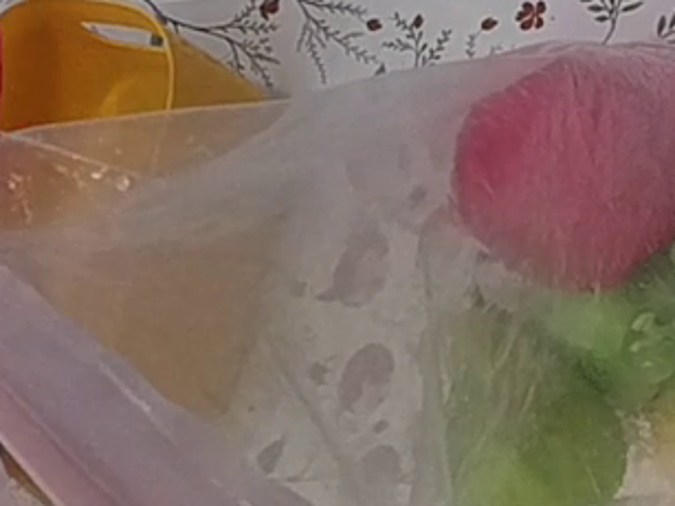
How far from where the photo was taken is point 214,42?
0.473 metres

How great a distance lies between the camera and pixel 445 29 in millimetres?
385

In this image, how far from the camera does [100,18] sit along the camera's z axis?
39.1cm

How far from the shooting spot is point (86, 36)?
17.35 inches

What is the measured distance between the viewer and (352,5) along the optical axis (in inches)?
16.47

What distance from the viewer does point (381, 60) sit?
0.403 meters
